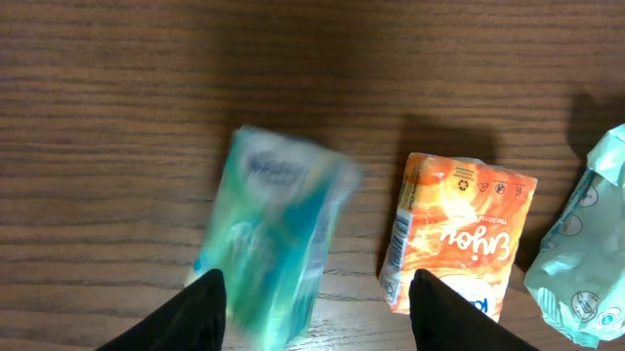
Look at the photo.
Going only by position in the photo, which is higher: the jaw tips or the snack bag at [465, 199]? the snack bag at [465, 199]
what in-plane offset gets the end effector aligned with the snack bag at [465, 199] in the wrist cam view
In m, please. right: 0.065, then up: 0.004
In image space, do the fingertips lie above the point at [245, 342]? yes
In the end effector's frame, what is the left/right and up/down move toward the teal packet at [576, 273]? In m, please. right: 0.126, then down: 0.036
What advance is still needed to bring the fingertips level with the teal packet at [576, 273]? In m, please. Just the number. 0.044
